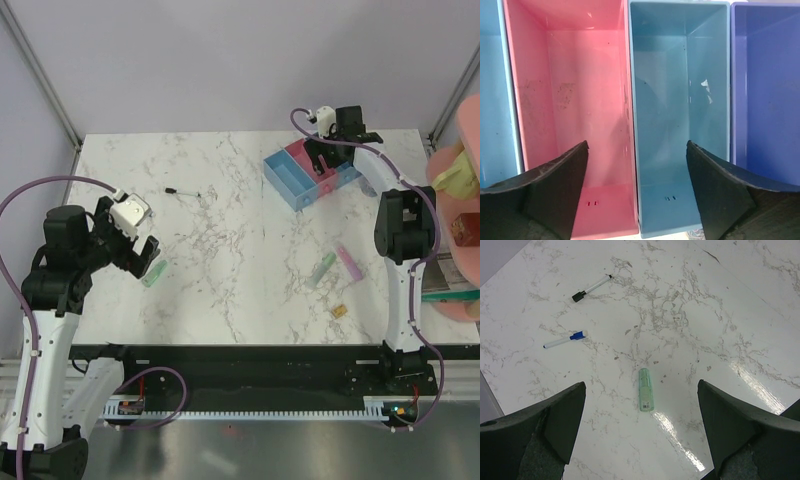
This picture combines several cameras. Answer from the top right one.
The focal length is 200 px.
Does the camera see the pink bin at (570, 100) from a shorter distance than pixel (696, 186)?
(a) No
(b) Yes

a

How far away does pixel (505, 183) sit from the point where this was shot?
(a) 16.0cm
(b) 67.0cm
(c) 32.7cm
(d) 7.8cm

d

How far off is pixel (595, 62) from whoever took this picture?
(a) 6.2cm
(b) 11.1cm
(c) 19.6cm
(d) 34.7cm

c

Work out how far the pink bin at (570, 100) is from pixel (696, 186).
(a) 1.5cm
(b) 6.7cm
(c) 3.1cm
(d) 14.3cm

d

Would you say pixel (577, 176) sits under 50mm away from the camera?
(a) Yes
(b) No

b

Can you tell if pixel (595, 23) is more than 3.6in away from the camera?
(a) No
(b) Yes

b

